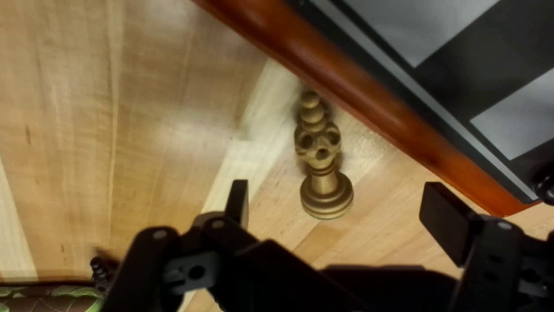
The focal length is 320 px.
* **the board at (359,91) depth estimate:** 118mm.
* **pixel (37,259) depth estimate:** 243mm.
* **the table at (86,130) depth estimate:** 150mm.
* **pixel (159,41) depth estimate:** 119mm.
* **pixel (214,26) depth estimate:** 115mm.
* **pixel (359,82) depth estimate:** 114mm.
